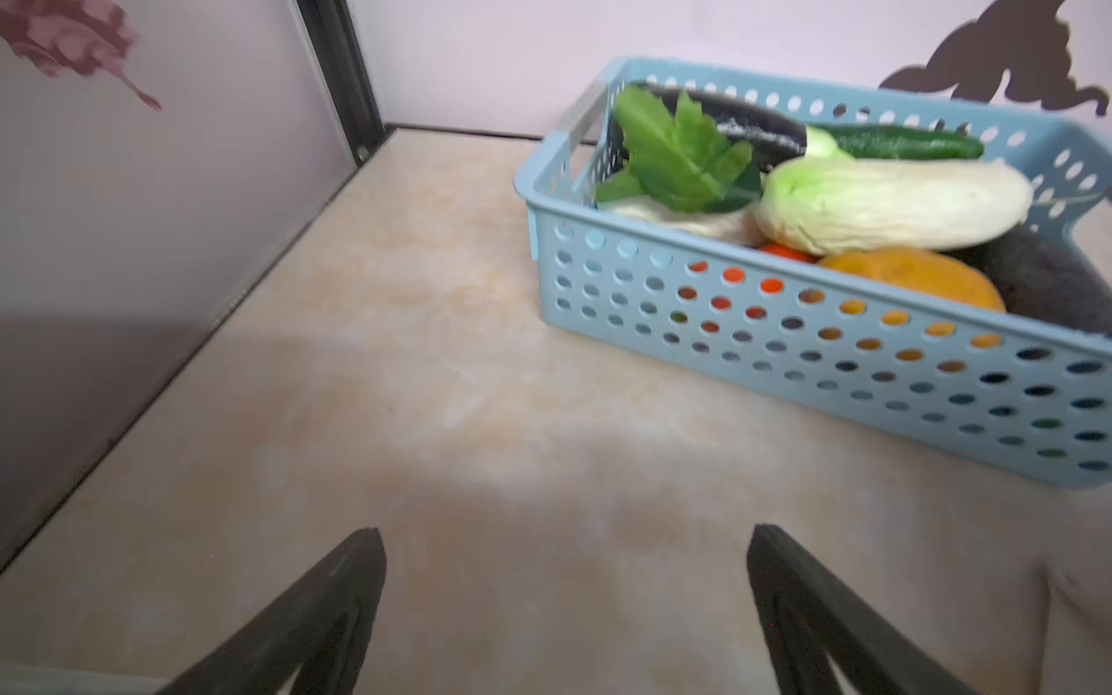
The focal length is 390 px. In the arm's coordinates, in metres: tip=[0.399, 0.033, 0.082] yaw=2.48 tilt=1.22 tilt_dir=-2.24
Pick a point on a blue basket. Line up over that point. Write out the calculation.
Blue basket: pixel (1009, 401)
Where the gripper would land: (556, 613)
Error right in the picture ≈ 0.177 m
Error up in the picture ≈ 0.056 m
Picture right, in the arm's axes = (cos(yaw), sin(yaw)) = (cos(2.48), sin(2.48)) = (-0.789, 0.614)
Picture up, in the arm's axes = (-sin(yaw), cos(yaw)) = (-0.614, -0.789)
Move = error right × picture right + error up × picture up = 0.177 × (-0.789, 0.614) + 0.056 × (-0.614, -0.789) = (-0.174, 0.064) m
New position = tip + move = (0.399, 0.033) + (-0.174, 0.064) = (0.225, 0.097) m
Distance to move = √((-0.174)² + 0.064²) = 0.185 m
Lined up before moving (within 0.02 m)? 0.185 ≥ 0.02, so no
